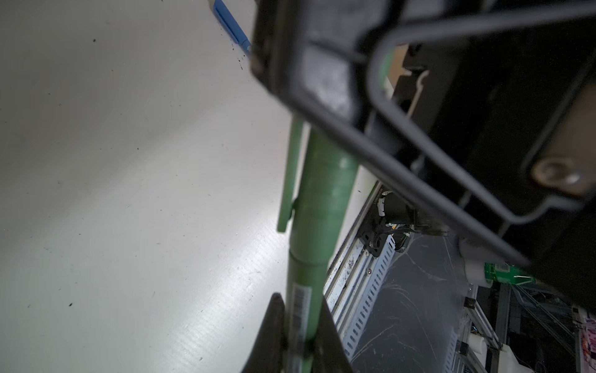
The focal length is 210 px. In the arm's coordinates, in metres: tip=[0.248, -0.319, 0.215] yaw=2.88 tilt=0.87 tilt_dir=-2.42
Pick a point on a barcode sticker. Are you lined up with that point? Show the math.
Barcode sticker: at (300, 307)
Going straight down, the gripper lands at: (207, 262)
Gap right in the image ~ -0.017 m, ignoring height (the point only appears right of the landing spot because of the viewpoint)
Gap up in the image ~ 0.009 m, ignoring height (the point only appears below the landing spot because of the viewpoint)
Image right, in the arm's axes = (cos(yaw), sin(yaw)) = (cos(2.88), sin(2.88)) = (-0.966, 0.259)
Image up, in the arm's axes = (-sin(yaw), cos(yaw)) = (-0.259, -0.966)
Move = gap right * image right + gap up * image up = -0.017 * (-0.966, 0.259) + 0.009 * (-0.259, -0.966) = (0.014, -0.013) m
Target = tip + move = (0.248, -0.319) + (0.014, -0.013) = (0.262, -0.332) m
Distance to move = sqrt(0.014**2 + (-0.013)**2) = 0.019 m
Lined up (within 0.02 m)? 0.019 < 0.02, so yes
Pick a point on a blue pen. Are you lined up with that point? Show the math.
Blue pen: at (232, 25)
Going straight down, the gripper lands at: (207, 262)
Gap right in the image ~ 0.002 m
Gap up in the image ~ 0.300 m
Image right, in the arm's axes = (cos(yaw), sin(yaw)) = (cos(2.88), sin(2.88)) = (-0.966, 0.259)
Image up, in the arm's axes = (-sin(yaw), cos(yaw)) = (-0.259, -0.966)
Move = gap right * image right + gap up * image up = 0.002 * (-0.966, 0.259) + 0.300 * (-0.259, -0.966) = (-0.080, -0.289) m
Target = tip + move = (0.248, -0.319) + (-0.080, -0.289) = (0.168, -0.608) m
Distance to move = sqrt((-0.080)**2 + (-0.289)**2) = 0.300 m
Lined up (within 0.02 m)? 0.300 >= 0.02, so no
